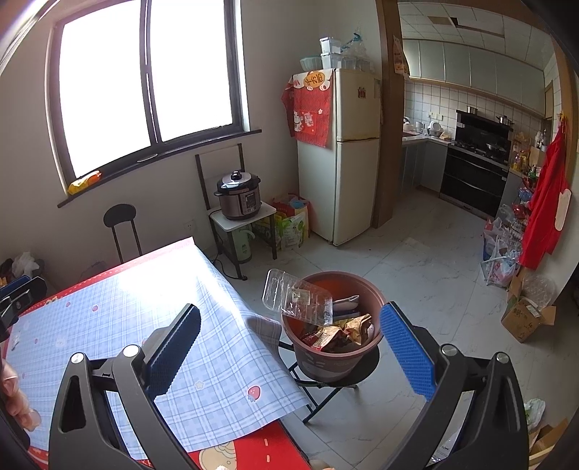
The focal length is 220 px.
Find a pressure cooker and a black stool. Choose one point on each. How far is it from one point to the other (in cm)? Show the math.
Pressure cooker: pixel (238, 189), depth ≈ 129.9 cm
Black stool: pixel (121, 213), depth ≈ 104.7 cm
Offset across the image ≈ 70.2 cm
Depth offset = 129.9 - 104.7 = 25.2 cm
Distance = √(offset across the image² + depth offset²) = √(70.2² + 25.2²) = 74.6 cm
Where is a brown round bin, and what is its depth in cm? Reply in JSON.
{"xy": [326, 367], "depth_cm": 47.9}
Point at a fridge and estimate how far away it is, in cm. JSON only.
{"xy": [338, 173], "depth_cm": 147.1}
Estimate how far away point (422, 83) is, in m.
2.33
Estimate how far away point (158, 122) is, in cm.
119.7
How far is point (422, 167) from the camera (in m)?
2.62
